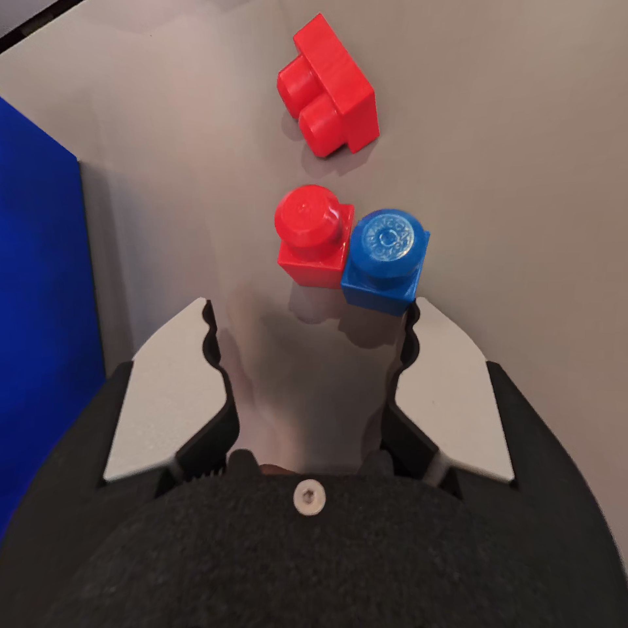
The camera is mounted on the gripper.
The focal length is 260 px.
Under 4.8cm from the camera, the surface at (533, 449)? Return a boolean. False
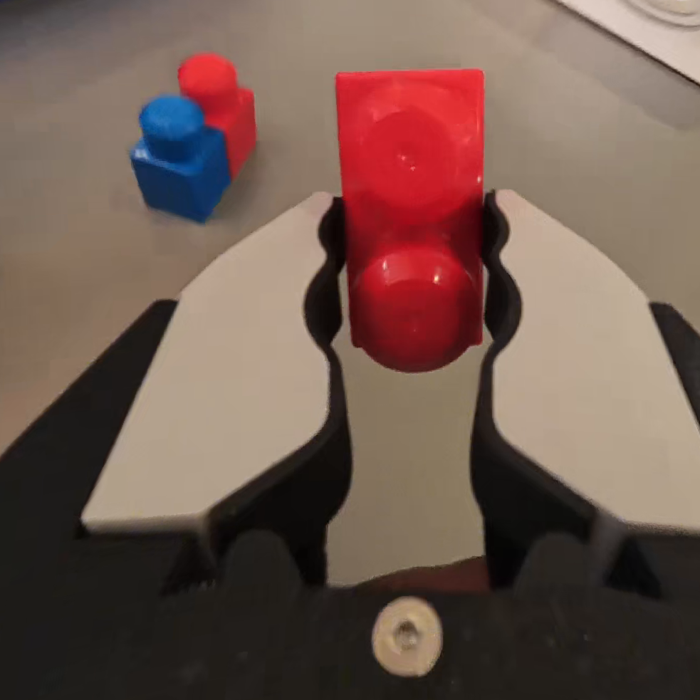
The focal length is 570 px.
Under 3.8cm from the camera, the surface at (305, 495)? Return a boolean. False
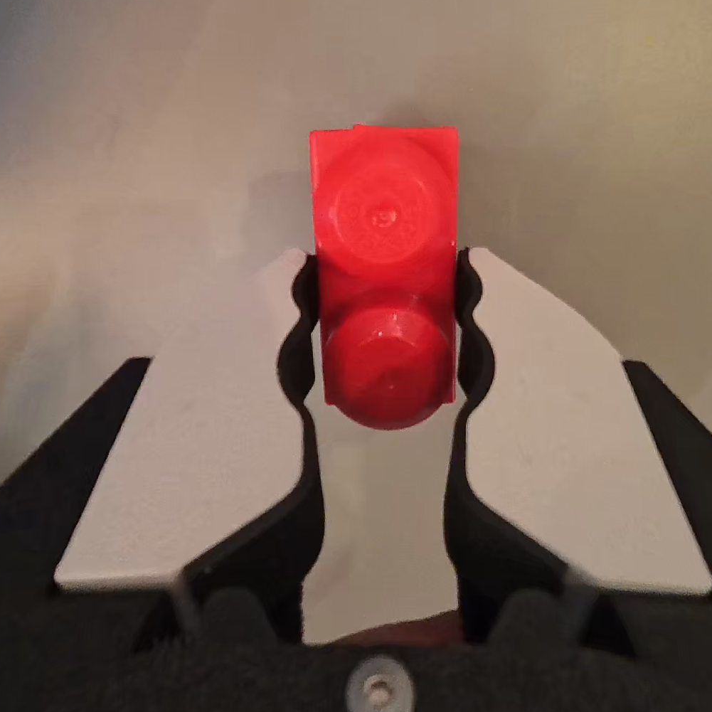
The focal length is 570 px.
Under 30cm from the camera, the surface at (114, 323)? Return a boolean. True
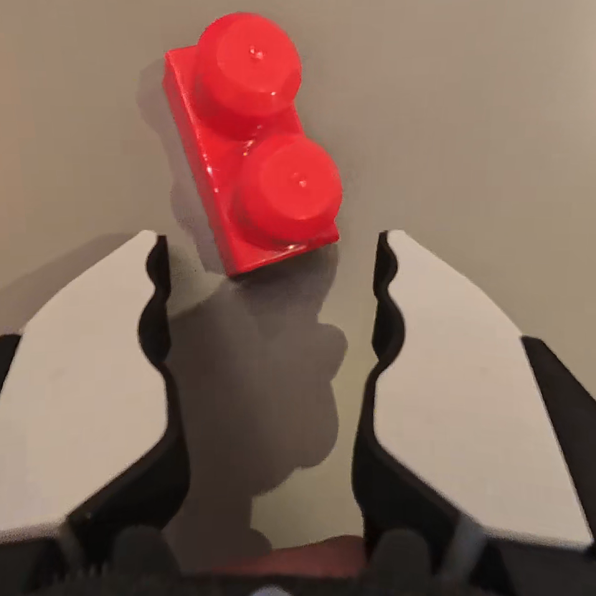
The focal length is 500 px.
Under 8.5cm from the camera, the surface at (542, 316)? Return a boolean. False
